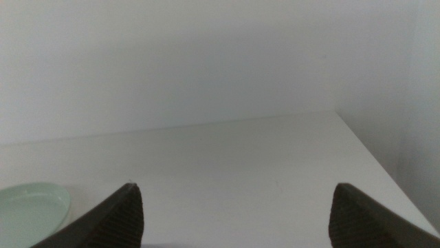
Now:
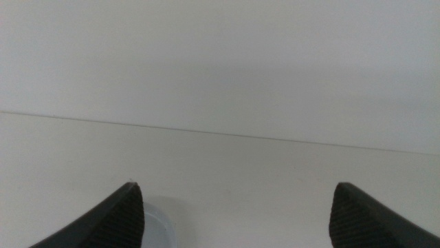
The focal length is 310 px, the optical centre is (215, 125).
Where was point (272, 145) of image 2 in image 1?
[179, 129]
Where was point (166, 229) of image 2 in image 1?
[59, 200]
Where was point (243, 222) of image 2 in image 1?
[146, 180]
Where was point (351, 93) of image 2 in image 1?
[233, 58]
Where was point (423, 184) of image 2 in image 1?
[314, 128]
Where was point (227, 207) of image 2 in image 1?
[131, 173]
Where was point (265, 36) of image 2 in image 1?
[148, 13]
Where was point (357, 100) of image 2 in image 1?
[240, 65]
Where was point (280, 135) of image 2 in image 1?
[185, 118]
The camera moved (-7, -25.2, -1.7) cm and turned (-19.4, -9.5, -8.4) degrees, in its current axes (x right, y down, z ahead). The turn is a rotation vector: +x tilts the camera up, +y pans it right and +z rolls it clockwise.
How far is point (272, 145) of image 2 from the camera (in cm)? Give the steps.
Match in image 1: (179, 129)
Lens distortion: small
With the camera's turn undone = (179, 129) rotated by (19.4, 9.5, 8.4) degrees = (238, 19)
Disparity in y = 19 − 145 = -126 px
Pixels from centre = 19 − 125 = -106 px
Depth = (focal length × move down − pixels from centre × move ahead) / disparity = (310 × (-25.2) − (-106) × (-1.7)) / (-126) = (-7812 − 180.2) / (-126) = -7992.2 / (-126) = 63.4 cm
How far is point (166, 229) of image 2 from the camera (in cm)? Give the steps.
Match in image 1: (59, 200)
Lens distortion: small
With the camera's turn undone = (59, 200) rotated by (19.4, 9.5, 8.4) degrees = (120, 74)
Disparity in y = 74 − 229 = -155 px
Pixels from centre = 74 − 125 = -51 px
Depth = (focal length × move down − pixels from centre × move ahead) / disparity = (310 × (-25.2) − (-51) × (-1.7)) / (-155) = (-7812 − 86.7) / (-155) = -7898.7 / (-155) = 51.0 cm
